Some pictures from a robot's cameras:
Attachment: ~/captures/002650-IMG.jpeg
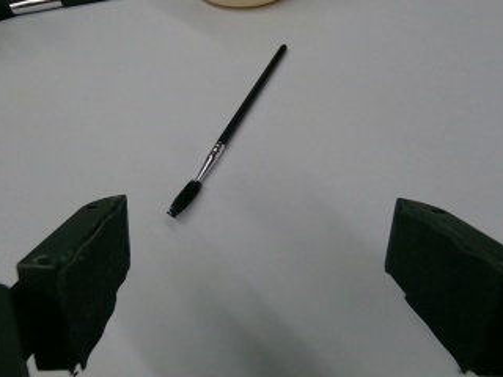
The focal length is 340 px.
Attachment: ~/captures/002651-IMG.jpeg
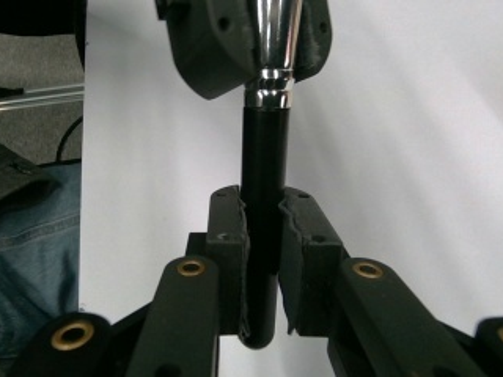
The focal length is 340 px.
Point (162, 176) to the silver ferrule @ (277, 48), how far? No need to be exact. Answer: approximately 0.14 m
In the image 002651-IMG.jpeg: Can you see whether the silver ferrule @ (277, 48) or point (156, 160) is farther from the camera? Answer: point (156, 160)
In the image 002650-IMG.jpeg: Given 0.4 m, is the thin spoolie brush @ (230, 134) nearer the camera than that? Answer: yes
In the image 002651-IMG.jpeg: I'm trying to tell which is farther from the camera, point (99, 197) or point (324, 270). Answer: point (99, 197)
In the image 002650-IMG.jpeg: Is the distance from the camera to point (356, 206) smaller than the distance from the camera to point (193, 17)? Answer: yes
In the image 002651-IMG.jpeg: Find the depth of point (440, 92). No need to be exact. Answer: approximately 0.24 m
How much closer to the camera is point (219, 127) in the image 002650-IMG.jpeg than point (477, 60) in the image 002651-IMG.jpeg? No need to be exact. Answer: 0.04 m
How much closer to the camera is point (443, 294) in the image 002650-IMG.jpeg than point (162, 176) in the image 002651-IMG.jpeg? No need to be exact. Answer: 0.11 m
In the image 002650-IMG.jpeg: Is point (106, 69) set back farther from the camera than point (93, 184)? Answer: yes
